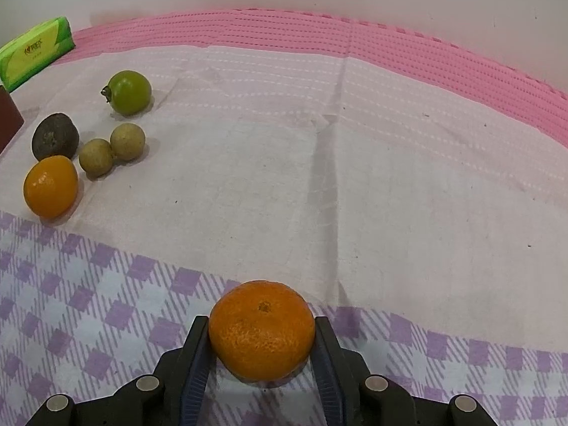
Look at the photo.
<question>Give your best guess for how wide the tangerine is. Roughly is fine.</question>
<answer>4 centimetres, roughly.</answer>
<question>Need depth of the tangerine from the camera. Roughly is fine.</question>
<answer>I'd say 10 centimetres.</answer>
